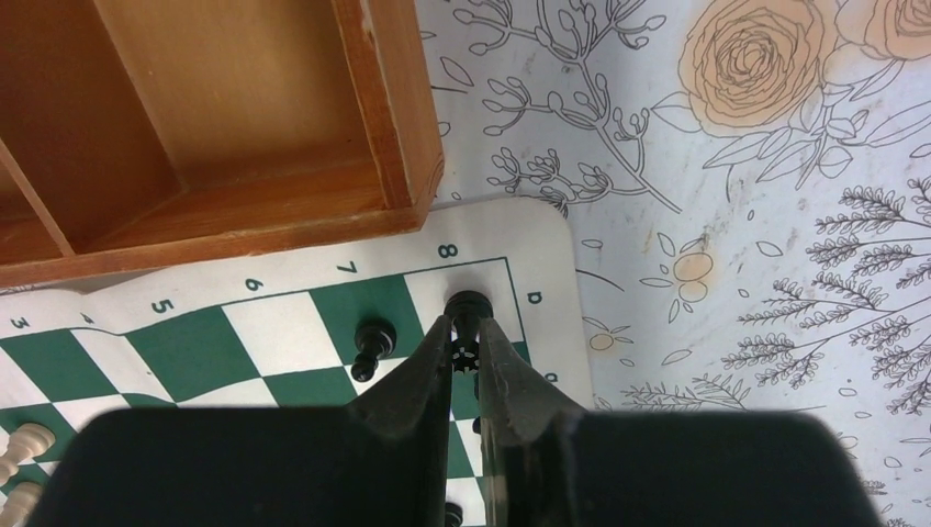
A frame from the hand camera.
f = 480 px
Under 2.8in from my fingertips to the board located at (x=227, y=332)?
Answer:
no
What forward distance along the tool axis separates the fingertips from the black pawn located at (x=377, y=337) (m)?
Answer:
The black pawn located at (x=377, y=337): 0.012m.
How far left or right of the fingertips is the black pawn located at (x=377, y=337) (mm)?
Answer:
Something like 34mm left.
